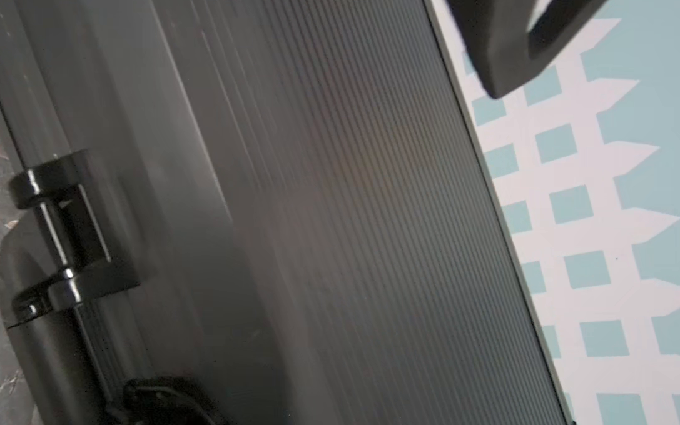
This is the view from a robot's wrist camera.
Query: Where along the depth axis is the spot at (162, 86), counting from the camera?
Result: 93mm
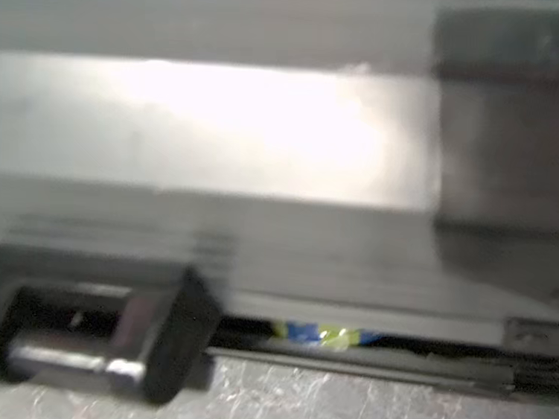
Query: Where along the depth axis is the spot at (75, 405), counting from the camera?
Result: 210mm
